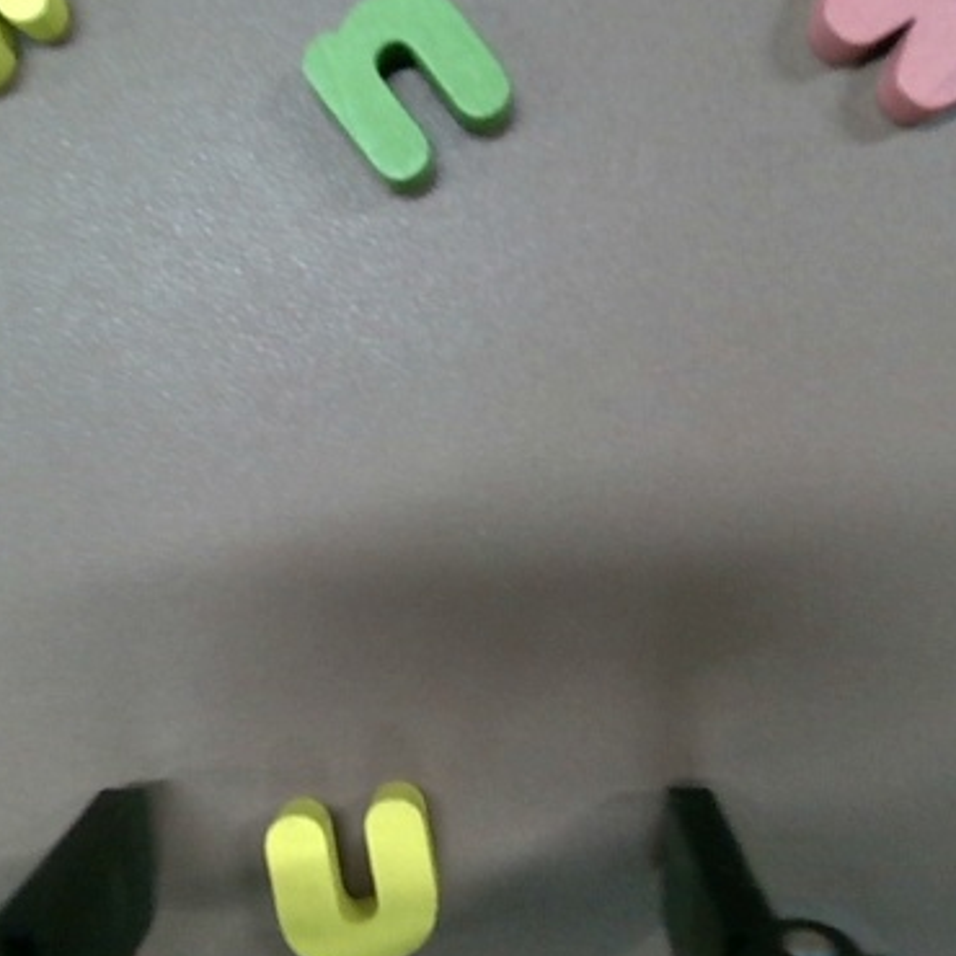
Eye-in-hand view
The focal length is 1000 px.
(1) tool tip to the small yellow foam letter at 334,928, distance please
Round it.
Solution: 2 centimetres
